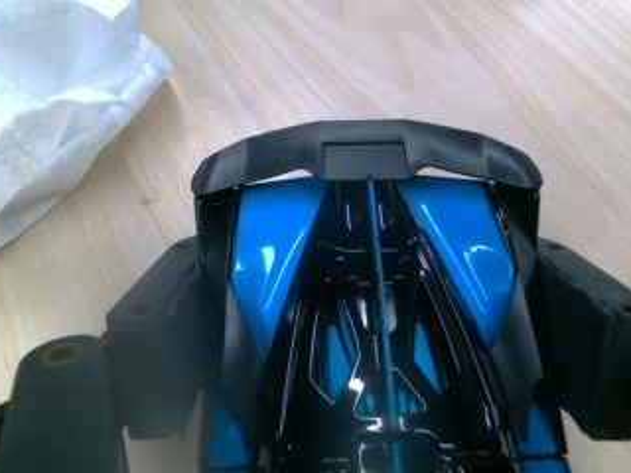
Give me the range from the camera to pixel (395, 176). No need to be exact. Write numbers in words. Seventy-one millimetres
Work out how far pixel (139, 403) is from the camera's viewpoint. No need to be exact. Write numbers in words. Sixty-six millimetres
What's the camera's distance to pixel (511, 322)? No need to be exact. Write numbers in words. Sixty-five millimetres
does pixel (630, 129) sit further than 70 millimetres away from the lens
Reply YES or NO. YES
